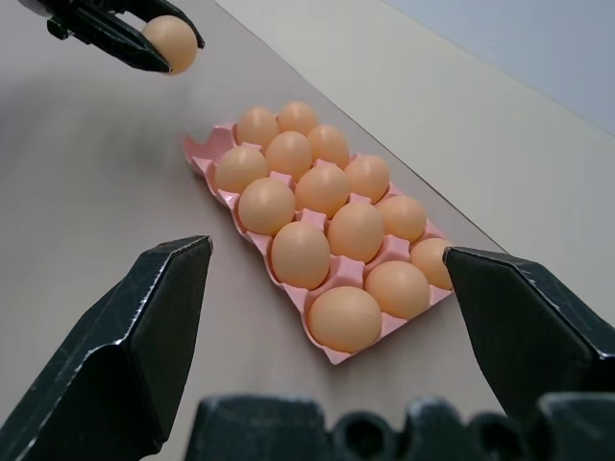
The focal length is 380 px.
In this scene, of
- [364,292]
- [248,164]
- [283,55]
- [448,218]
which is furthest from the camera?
[283,55]

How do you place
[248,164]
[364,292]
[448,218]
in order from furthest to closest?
1. [448,218]
2. [248,164]
3. [364,292]

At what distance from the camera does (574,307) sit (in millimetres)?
64

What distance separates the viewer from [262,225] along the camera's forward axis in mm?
257

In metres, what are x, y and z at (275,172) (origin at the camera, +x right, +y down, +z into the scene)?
(-0.022, -0.047, 0.309)

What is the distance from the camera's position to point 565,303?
0.212ft

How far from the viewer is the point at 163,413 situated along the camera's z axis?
0.218 feet

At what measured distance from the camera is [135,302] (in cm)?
6.3

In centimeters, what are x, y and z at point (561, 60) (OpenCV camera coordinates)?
(39.7, -26.0, 57.2)

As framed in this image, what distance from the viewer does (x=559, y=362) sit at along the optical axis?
6.2 centimetres

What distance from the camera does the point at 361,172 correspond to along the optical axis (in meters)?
0.31

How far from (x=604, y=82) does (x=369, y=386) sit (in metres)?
0.59

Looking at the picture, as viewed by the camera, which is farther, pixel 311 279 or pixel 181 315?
pixel 311 279

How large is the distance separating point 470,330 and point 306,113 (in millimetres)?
307

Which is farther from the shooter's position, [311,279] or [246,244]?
[246,244]

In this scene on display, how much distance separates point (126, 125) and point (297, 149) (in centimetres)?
18.0

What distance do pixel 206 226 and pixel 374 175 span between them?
0.14m

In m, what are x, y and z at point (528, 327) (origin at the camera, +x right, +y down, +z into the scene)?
(0.041, 0.018, 0.068)

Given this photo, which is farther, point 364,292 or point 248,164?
point 248,164

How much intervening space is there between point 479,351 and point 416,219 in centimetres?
20.8

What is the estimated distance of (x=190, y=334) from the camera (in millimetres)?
84

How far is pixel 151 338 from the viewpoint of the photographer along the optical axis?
63mm
